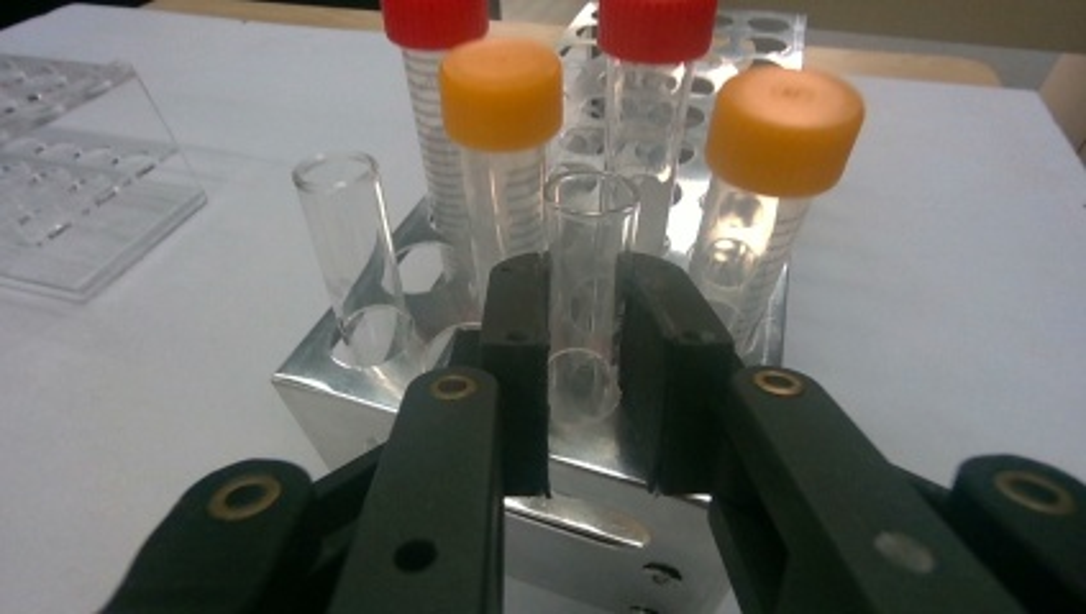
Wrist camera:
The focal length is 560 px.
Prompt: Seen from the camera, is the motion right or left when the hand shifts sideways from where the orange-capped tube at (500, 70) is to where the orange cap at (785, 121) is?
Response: right

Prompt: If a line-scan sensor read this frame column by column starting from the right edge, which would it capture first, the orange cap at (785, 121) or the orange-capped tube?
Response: the orange cap

